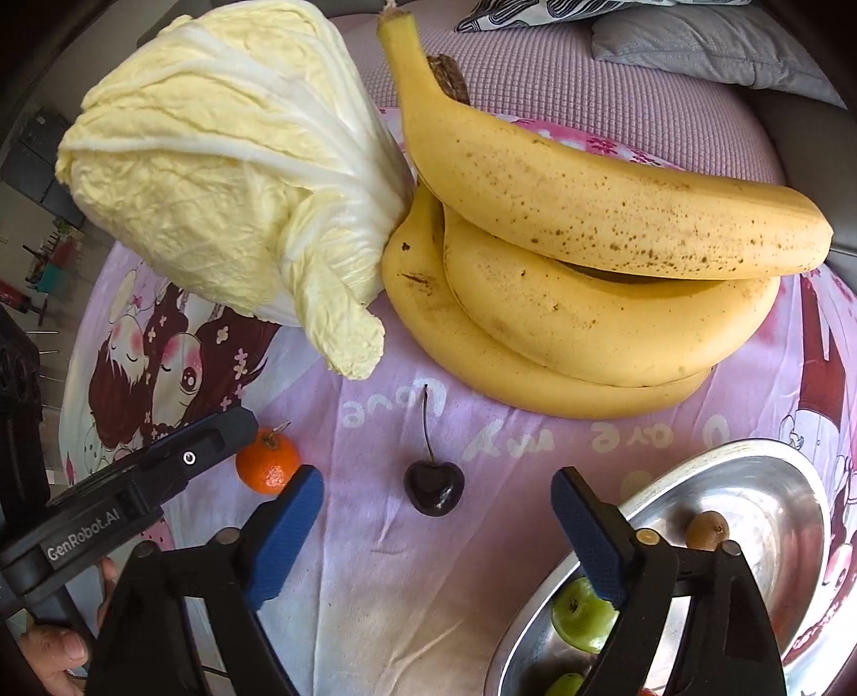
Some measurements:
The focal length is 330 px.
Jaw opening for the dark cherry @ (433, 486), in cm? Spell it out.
three centimetres
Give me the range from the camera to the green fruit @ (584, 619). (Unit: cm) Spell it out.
ten centimetres
